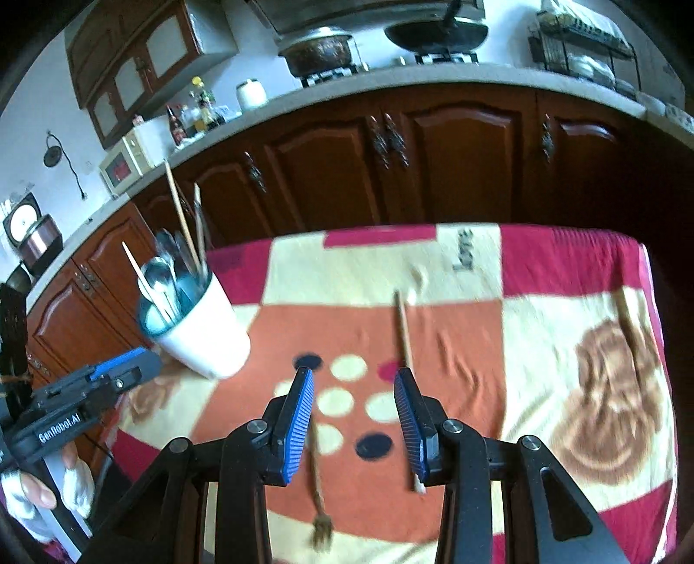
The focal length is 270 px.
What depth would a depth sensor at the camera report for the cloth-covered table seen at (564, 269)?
25.7 centimeters
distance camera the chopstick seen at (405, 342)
29.2 centimeters
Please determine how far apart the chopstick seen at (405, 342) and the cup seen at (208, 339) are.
22.6 centimeters
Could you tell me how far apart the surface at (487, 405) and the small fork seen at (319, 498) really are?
17.7 centimeters
